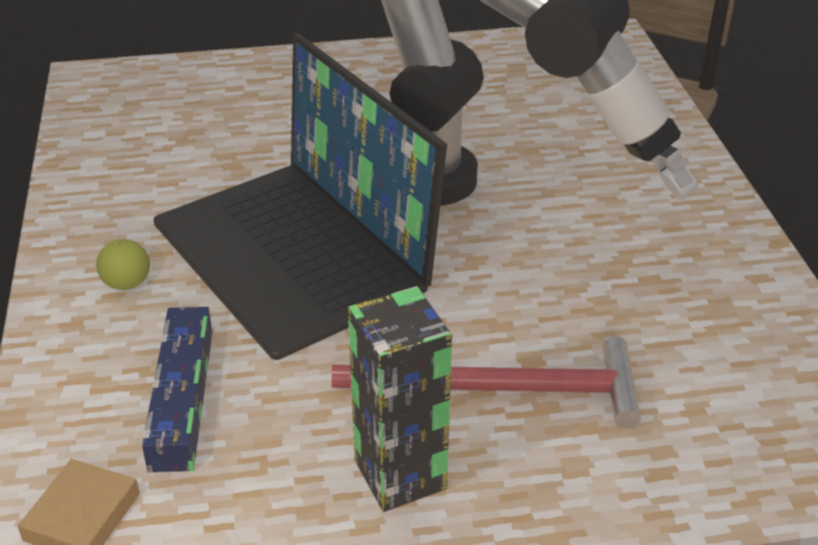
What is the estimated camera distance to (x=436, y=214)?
4.067 feet

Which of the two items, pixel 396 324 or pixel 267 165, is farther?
pixel 267 165

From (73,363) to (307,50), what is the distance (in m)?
0.467

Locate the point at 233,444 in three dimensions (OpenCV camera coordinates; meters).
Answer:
(-0.177, 0.174, 1.122)

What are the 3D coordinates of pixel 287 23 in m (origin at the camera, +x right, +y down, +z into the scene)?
(-0.385, -0.789, 3.522)

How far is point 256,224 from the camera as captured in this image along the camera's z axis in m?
1.386

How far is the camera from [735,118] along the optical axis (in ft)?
10.115

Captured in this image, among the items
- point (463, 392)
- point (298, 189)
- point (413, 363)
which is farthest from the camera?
point (298, 189)

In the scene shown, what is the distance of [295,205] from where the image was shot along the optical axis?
141.8cm

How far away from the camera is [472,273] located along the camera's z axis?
1332 millimetres

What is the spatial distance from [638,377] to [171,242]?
23.00 inches

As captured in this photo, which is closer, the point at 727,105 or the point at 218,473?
the point at 218,473

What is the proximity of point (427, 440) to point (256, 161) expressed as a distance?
627mm

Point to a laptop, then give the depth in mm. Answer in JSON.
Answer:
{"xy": [320, 214], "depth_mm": 1404}

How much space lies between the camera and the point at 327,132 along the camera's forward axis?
1381 millimetres

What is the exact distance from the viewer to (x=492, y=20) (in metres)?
3.537

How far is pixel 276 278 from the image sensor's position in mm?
1307

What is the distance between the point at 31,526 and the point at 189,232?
464 mm
